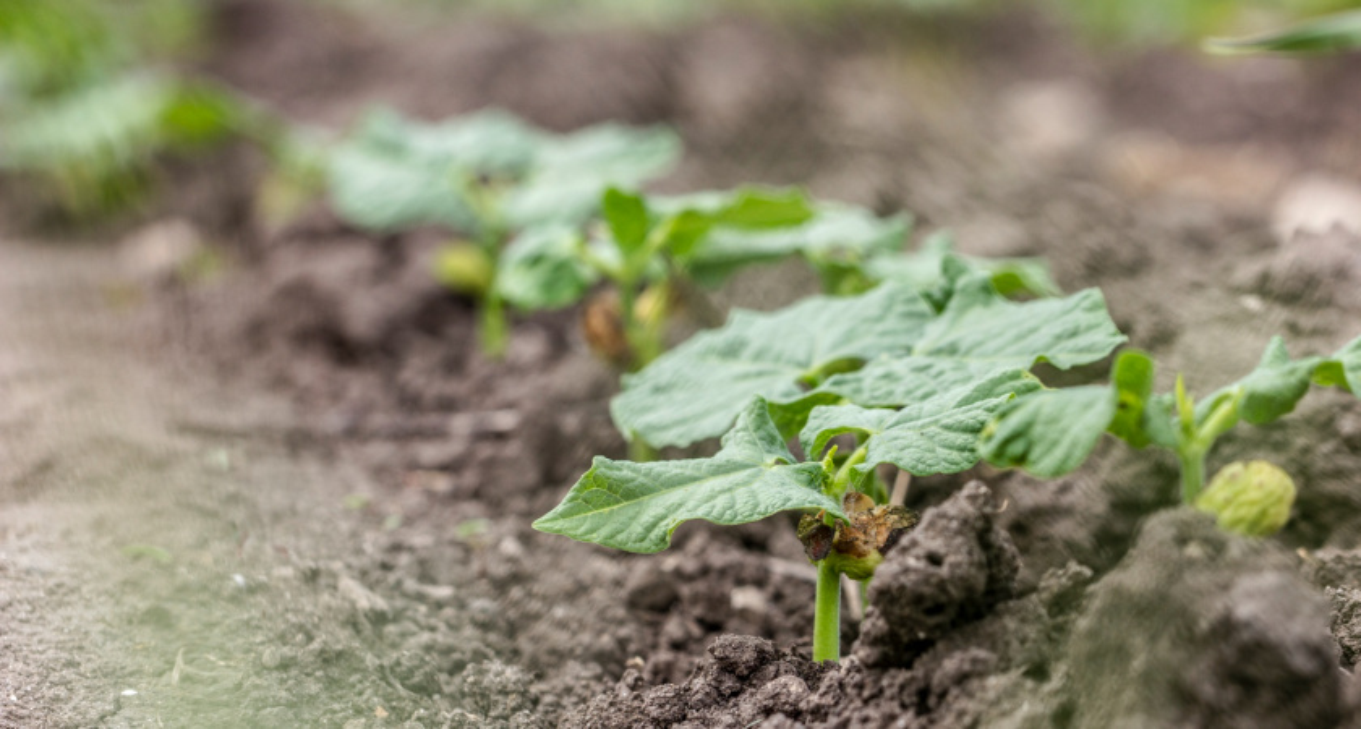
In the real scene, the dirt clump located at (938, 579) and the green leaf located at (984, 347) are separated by 65 mm, point to point.
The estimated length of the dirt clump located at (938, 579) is 38 mm.
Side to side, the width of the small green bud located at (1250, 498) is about 14 mm.
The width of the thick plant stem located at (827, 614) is 5 mm.
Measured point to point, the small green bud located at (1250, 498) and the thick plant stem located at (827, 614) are 86 mm apart.
